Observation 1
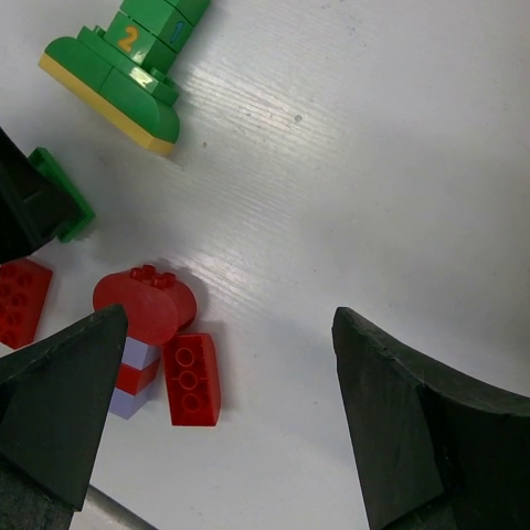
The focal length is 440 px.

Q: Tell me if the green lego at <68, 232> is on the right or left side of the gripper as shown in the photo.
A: Left.
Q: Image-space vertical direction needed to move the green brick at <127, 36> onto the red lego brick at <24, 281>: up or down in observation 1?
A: Down.
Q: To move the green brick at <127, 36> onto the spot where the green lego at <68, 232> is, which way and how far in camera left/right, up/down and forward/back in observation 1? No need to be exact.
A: 5 cm to the left, 12 cm down, 3 cm forward.
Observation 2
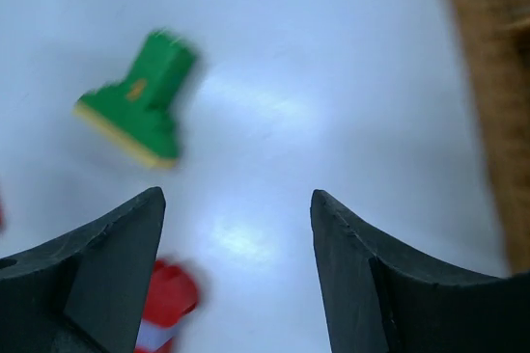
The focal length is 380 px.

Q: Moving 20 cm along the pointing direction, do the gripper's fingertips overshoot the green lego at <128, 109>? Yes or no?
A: Yes.
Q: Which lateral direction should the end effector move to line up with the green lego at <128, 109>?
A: Left.
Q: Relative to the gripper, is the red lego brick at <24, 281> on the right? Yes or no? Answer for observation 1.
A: No.
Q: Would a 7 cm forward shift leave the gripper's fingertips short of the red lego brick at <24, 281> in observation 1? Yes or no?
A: Yes.
